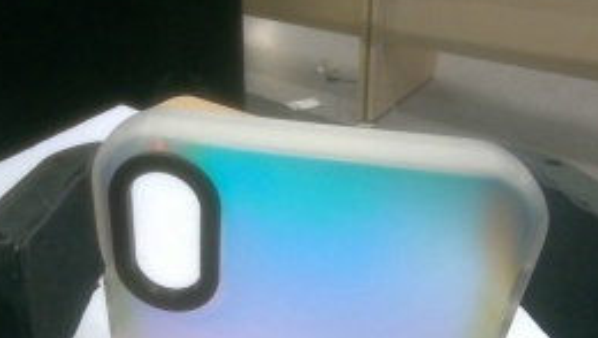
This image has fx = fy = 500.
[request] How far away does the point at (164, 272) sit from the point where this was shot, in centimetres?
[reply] 8.3 centimetres.
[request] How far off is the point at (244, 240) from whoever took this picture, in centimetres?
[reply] 8.0 centimetres.
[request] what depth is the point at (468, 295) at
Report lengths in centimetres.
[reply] 8.3 centimetres.
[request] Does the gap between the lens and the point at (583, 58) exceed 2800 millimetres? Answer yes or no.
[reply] No.
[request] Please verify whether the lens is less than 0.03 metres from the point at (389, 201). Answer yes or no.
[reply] No.
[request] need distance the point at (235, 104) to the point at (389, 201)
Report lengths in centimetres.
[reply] 149.5 centimetres.
